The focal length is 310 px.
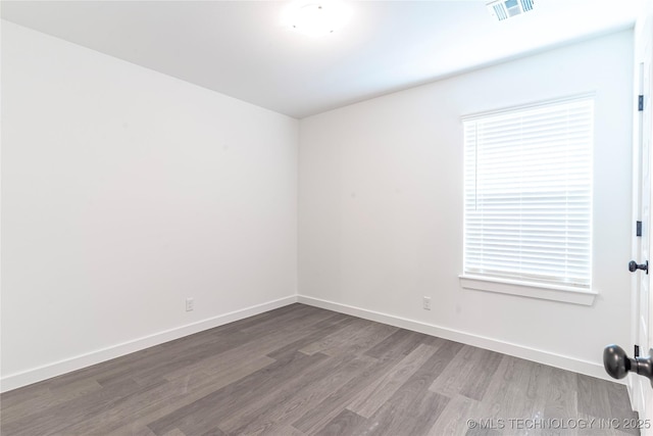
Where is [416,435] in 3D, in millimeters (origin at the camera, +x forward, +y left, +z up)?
(1780, -521, -1255)

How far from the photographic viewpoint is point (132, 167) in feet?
9.42

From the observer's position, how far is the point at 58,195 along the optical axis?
96.6 inches

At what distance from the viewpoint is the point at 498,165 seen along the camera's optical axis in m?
2.86

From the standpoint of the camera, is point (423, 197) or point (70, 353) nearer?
point (70, 353)

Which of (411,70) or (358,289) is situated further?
(358,289)

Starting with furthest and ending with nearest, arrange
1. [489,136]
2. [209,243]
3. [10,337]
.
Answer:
[209,243], [489,136], [10,337]

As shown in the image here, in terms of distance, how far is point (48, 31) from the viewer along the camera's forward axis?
2.34 metres

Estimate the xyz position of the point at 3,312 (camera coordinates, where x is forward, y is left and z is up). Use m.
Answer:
(2.21, 2.31, -0.68)

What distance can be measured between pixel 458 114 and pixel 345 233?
1889mm

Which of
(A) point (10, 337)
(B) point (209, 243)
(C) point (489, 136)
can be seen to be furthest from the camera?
(B) point (209, 243)

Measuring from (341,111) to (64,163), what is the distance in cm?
295

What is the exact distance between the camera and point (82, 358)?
2.55m

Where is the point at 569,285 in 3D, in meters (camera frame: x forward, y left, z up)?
(2.51, -1.98, -0.55)

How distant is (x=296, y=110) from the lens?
417cm

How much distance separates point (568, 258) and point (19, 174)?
4.30 m

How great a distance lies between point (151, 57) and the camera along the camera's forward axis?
8.96 ft

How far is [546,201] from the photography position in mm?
2607

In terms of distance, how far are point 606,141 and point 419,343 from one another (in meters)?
2.30

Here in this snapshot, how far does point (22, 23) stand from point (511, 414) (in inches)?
170

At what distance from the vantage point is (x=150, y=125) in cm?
299

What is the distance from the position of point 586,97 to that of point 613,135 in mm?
360

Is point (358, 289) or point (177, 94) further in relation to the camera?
point (358, 289)
